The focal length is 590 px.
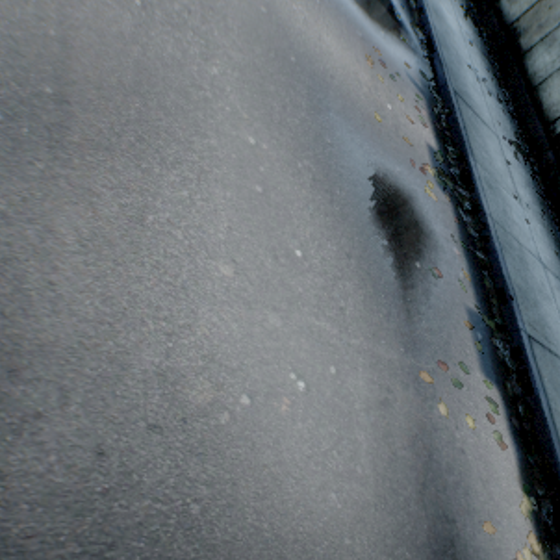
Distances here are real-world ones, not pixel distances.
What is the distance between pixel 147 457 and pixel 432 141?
6.54m

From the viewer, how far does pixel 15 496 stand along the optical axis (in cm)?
236

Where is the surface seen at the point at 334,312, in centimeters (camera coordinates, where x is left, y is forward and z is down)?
(-43, 439, 26)

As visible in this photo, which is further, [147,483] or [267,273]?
[267,273]

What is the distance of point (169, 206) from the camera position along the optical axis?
3.82 meters

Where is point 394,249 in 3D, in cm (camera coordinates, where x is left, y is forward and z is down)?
(-111, 561, -27)

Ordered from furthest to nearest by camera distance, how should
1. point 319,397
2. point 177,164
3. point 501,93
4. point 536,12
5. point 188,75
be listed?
point 536,12 → point 501,93 → point 188,75 → point 177,164 → point 319,397

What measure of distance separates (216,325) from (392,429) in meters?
1.52

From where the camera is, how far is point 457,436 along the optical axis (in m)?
4.63

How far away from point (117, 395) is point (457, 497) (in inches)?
106

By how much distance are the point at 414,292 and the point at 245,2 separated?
319cm

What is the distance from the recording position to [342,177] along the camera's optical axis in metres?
5.63

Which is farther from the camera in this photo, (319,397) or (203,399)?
(319,397)

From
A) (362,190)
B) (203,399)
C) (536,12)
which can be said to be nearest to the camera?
(203,399)

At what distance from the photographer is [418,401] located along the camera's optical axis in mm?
4513

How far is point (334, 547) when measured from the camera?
317cm

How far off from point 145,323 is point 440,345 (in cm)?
298

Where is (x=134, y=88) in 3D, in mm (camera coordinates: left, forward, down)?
(884, 4222, -1201)

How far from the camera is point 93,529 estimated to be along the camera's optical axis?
246 centimetres

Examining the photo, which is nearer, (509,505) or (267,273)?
(267,273)

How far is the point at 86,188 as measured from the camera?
3.46 m

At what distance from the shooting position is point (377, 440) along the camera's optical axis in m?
3.92

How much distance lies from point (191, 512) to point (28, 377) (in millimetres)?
916
